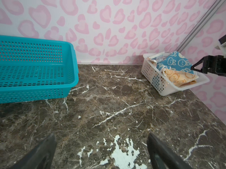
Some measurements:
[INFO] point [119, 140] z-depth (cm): 33.2
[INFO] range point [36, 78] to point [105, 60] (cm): 38.8
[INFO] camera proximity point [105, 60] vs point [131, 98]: point [131, 98]
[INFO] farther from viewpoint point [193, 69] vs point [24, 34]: point [193, 69]
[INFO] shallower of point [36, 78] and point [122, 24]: point [36, 78]
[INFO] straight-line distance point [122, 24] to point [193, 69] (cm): 38.8
